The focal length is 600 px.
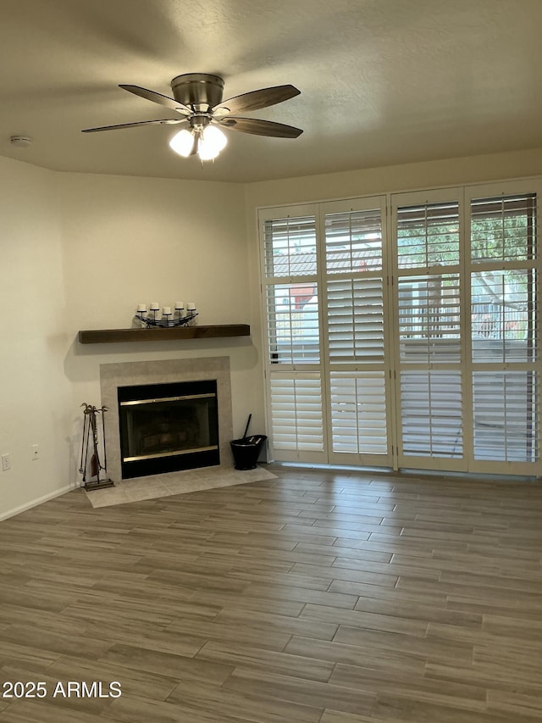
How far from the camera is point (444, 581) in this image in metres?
3.13

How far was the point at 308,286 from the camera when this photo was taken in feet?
17.5

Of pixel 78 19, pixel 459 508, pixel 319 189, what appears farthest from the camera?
pixel 319 189

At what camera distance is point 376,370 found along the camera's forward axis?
516 cm

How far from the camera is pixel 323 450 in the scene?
5383 mm

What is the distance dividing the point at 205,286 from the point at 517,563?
3406 millimetres

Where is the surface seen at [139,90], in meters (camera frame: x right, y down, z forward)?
(-0.56, -1.16, 2.56)

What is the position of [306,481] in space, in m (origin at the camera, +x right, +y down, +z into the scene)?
(0.30, 1.00, 5.04)

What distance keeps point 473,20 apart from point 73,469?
4274 millimetres

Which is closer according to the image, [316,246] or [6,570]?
[6,570]

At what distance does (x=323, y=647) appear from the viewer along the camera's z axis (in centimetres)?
256

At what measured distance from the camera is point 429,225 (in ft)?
16.1

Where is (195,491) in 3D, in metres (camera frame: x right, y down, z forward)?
(-0.61, 1.05, 4.86)

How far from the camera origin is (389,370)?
5121 mm

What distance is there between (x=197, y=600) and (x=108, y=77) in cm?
265

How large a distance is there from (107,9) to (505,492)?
13.3ft

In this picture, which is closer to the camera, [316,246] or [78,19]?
[78,19]

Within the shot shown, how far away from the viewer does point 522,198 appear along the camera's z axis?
15.4 feet

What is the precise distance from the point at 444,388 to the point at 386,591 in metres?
2.29

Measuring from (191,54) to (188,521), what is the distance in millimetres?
2902

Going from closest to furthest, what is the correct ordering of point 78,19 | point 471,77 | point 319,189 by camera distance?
point 78,19, point 471,77, point 319,189

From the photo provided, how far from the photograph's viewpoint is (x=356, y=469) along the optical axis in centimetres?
528

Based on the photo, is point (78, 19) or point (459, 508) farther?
point (459, 508)
